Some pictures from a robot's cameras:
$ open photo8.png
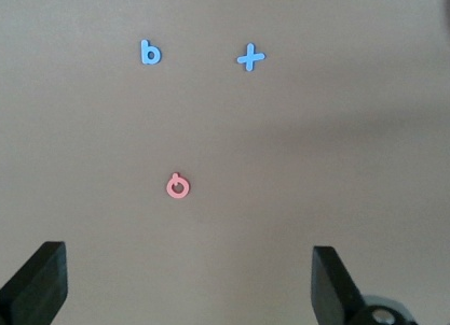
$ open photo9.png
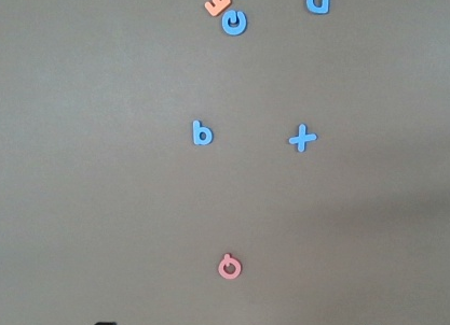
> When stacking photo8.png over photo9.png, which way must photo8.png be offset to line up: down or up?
Down
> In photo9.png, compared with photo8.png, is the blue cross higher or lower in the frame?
Lower
